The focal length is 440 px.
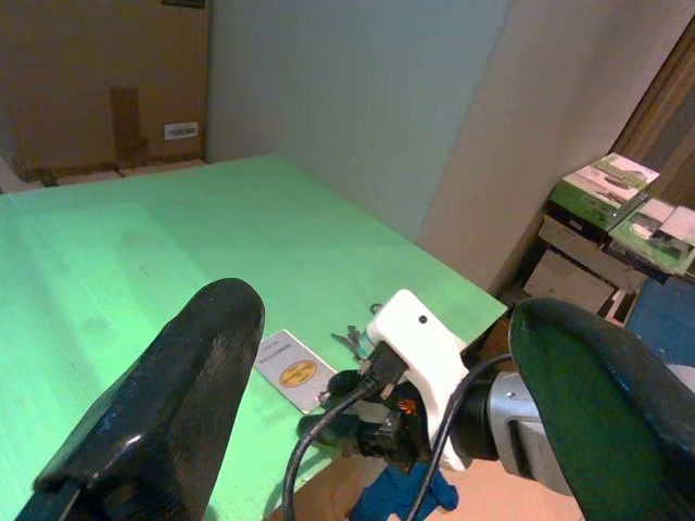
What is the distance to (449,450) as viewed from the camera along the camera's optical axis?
0.266 meters

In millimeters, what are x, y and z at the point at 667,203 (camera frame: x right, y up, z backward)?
(795, 153, -1102)

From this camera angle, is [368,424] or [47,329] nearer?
[368,424]

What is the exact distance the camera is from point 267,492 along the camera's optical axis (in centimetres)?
29.2

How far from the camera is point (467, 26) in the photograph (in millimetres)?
490

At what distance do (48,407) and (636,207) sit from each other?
3.870ft

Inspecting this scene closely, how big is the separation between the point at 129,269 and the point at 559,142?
2.513 feet

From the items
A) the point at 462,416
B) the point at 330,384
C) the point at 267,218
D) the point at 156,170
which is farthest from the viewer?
the point at 156,170

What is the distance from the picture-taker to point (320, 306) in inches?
17.96

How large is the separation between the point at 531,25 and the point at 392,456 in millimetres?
487

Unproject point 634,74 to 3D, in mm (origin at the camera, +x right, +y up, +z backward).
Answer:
(602, 405, -930)

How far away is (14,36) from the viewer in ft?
1.854

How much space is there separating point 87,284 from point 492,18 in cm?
49.0

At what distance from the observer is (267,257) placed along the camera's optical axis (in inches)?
19.79

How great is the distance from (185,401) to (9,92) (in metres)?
0.736

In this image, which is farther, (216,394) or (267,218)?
(267,218)

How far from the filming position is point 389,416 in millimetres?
276

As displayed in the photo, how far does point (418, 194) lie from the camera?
0.596 meters

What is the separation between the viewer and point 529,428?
0.236m

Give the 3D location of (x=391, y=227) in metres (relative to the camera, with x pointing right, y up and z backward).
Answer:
(0.058, 0.053, -0.640)

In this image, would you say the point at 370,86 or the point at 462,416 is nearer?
the point at 462,416

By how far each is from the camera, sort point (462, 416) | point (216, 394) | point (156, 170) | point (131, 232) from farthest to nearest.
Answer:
point (156, 170), point (131, 232), point (462, 416), point (216, 394)

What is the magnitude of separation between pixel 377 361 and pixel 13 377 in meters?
0.262
